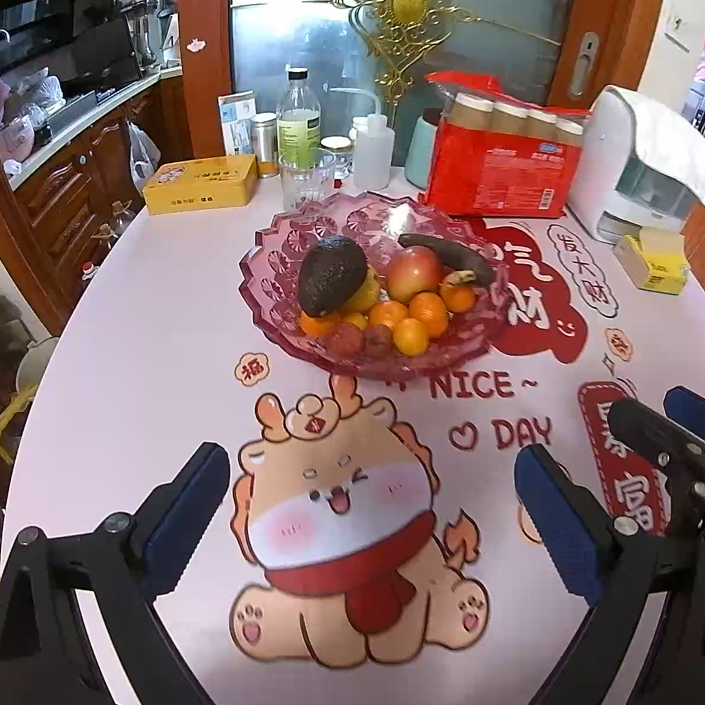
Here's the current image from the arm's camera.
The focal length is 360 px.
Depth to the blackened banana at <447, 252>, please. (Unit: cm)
38.2 cm
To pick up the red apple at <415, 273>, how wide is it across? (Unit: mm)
63 mm
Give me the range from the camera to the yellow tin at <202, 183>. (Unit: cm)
47.9 cm
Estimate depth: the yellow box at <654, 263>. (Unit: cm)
47.1 cm
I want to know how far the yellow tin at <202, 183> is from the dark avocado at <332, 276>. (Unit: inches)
14.0 in
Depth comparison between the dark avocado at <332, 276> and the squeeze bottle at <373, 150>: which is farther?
the squeeze bottle
